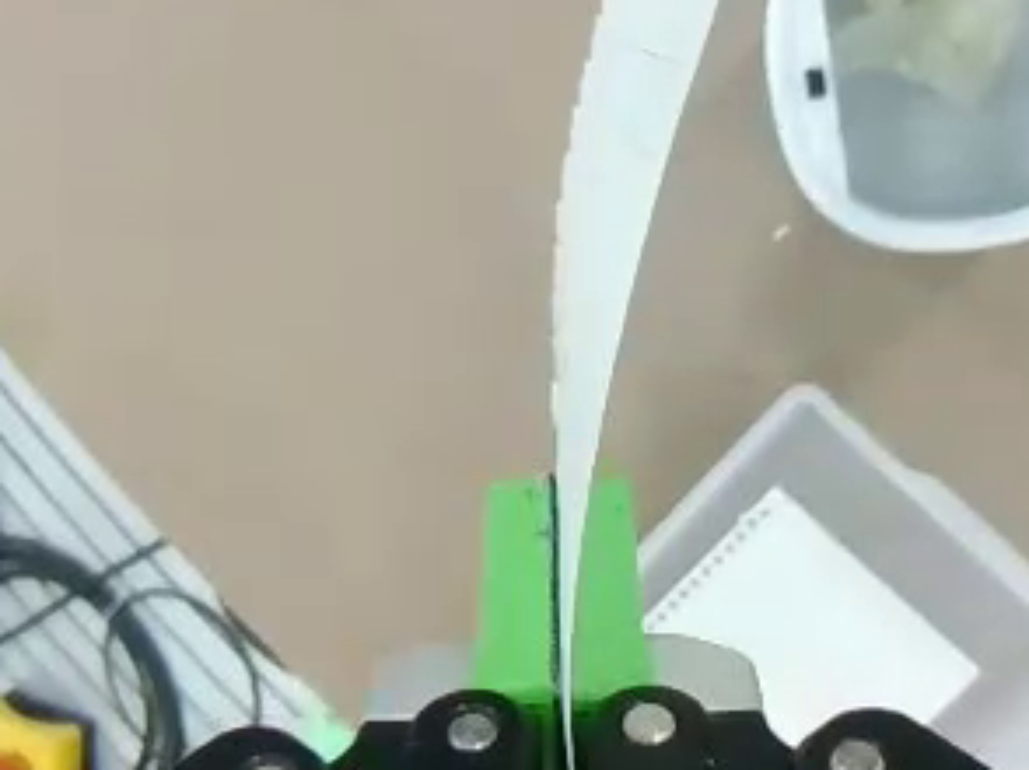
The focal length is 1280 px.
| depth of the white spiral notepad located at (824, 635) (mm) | 606 |
